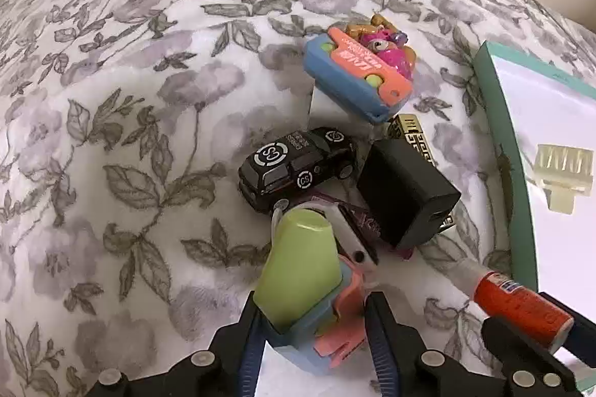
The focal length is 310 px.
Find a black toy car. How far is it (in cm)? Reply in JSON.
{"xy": [299, 161], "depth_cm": 16.8}
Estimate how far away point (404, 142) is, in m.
0.174
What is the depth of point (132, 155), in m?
0.193
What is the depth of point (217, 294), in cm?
17.3
